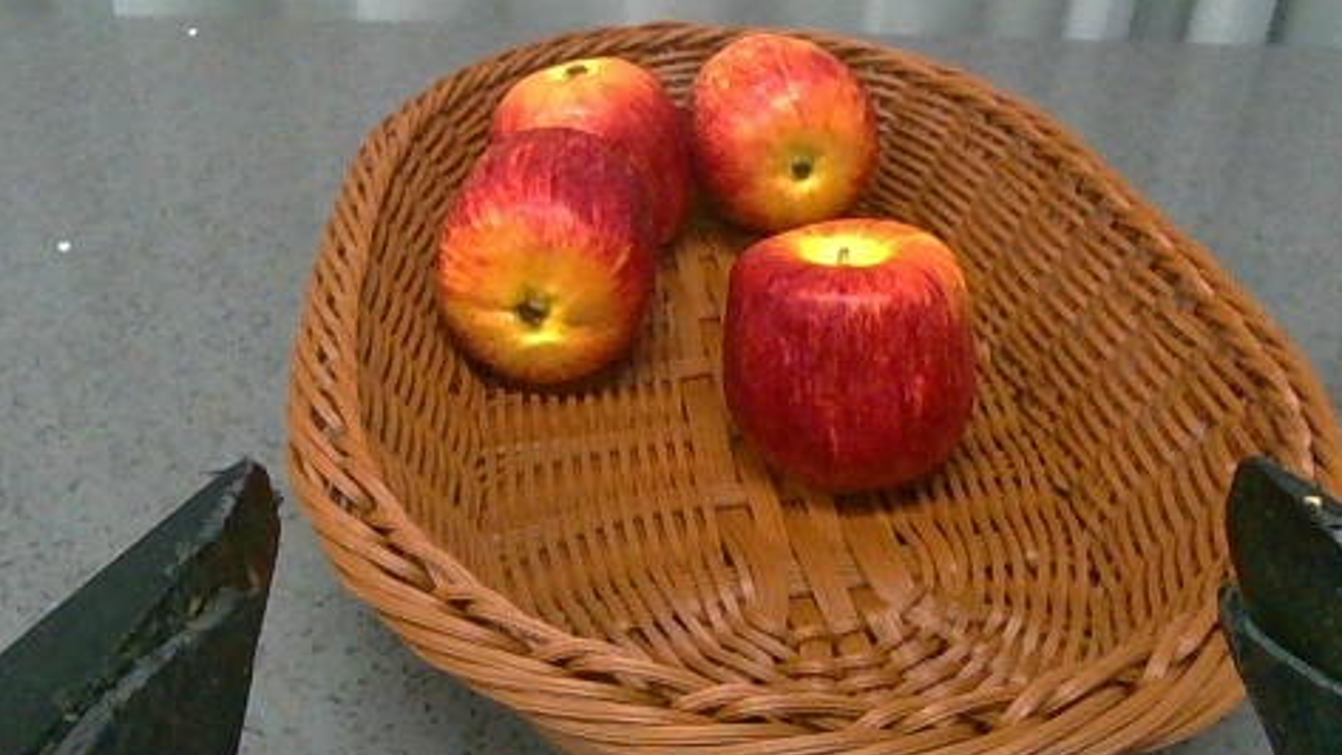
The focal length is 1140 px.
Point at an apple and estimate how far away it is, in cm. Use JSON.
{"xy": [846, 310], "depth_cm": 26.9}
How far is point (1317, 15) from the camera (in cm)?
68.4
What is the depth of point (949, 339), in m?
0.274
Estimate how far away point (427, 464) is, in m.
0.281
